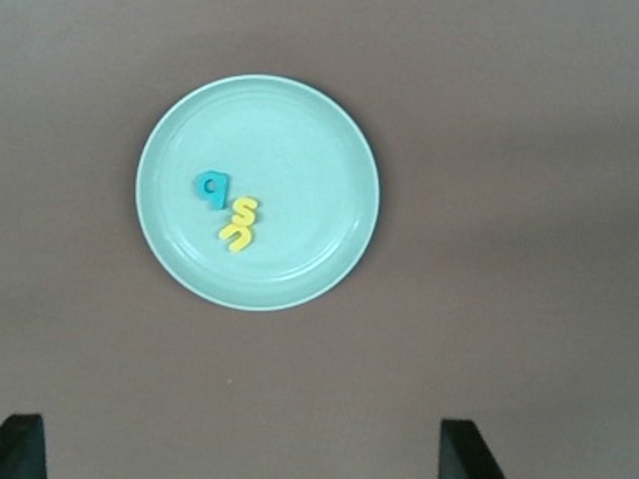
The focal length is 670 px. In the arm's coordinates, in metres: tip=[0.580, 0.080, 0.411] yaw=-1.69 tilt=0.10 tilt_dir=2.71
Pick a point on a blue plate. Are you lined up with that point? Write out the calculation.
Blue plate: pixel (290, 151)
Spot straight below the gripper: (289, 158)
Error right in the image ≈ 0.001 m
Error up in the image ≈ 0.006 m
Image right, in the arm's axes = (cos(yaw), sin(yaw)) = (cos(-1.69), sin(-1.69)) = (-0.119, -0.993)
Image up, in the arm's axes = (-sin(yaw), cos(yaw)) = (0.993, -0.119)
Move = error right × image right + error up × image up = 0.001 × (-0.119, -0.993) + 0.006 × (0.993, -0.119) = (0.006, -0.002) m
New position = tip + move = (0.580, 0.080) + (0.006, -0.002) = (0.586, 0.078) m
Length of the move = √(0.006² + (-0.002)²) = 0.006 m
Lined up (within 0.02 m)? 0.006 < 0.02, so yes
